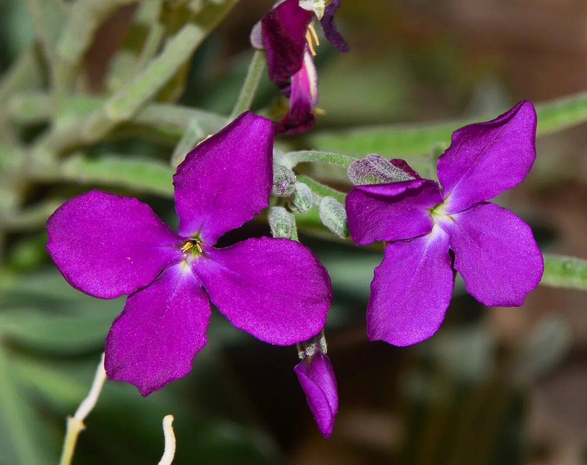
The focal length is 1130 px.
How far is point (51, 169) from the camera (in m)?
0.214
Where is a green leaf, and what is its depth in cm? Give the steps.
Pixel: (121, 172)
Edges: (62, 165), (171, 179)
Apparent span = √((171 − 62)² + (179 − 165)²) = 110 px
Real span ≈ 2.0 cm
Distance = focal length × real span / apparent span = 1130 × 2.0 / 110 = 20.5 cm
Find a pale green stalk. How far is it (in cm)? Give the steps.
Pixel: (314, 157)
Edges: (277, 158), (356, 159)
Apparent span = √((356 − 277)² + (159 − 158)²) = 79 px
Real span ≈ 1.1 cm
Distance = focal length × real span / apparent span = 1130 × 1.1 / 79 = 15.7 cm
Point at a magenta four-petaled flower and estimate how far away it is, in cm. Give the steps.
Pixel: (190, 260)
Edges: (73, 286), (307, 248)
Apparent span = √((307 − 73)² + (286 − 248)²) = 237 px
Real span ≈ 3.2 cm
Distance = focal length × real span / apparent span = 1130 × 3.2 / 237 = 15.3 cm
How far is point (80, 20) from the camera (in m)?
0.197
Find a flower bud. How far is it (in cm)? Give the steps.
Pixel: (319, 390)
Edges: (312, 355), (329, 436)
Apparent span = √((329 − 312)² + (436 − 355)²) = 83 px
Real span ≈ 1.1 cm
Distance = focal length × real span / apparent span = 1130 × 1.1 / 83 = 15.0 cm
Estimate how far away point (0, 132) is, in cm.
23.4
